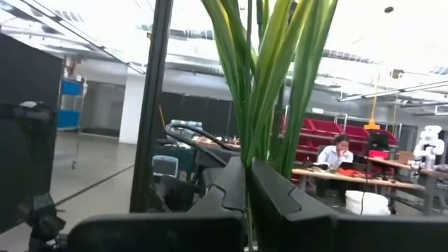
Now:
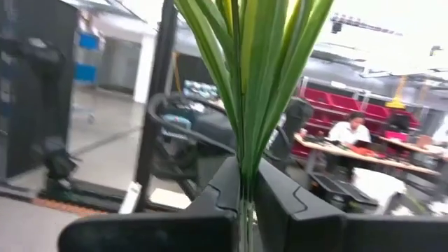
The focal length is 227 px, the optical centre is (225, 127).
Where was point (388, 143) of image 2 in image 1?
[373, 162]
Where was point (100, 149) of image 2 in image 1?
[84, 196]
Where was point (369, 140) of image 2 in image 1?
[355, 161]
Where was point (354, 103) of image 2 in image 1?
[336, 126]
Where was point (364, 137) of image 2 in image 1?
[350, 159]
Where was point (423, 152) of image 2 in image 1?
[406, 167]
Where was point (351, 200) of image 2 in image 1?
hidden
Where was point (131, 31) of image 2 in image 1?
[114, 74]
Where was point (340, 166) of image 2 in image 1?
[330, 189]
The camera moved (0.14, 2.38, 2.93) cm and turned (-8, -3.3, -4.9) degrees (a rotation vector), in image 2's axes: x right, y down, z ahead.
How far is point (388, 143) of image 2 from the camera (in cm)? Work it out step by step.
In image 1: (373, 162)
Lens distortion: small
With the camera's turn undone = (373, 162) rotated by (8, 3.3, 4.9) degrees = (387, 144)
Parallax in x = 387 − 388 = -1 px, too small to triangulate
Depth by eye ≈ 357.1 cm
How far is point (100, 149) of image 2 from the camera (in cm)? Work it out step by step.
In image 1: (84, 196)
Lens distortion: small
With the camera's turn undone = (84, 196) rotated by (8, 3.3, 4.9) degrees = (101, 150)
Parallax in x = 101 − 100 = 1 px, too small to triangulate
Depth by eye ≈ 318.8 cm
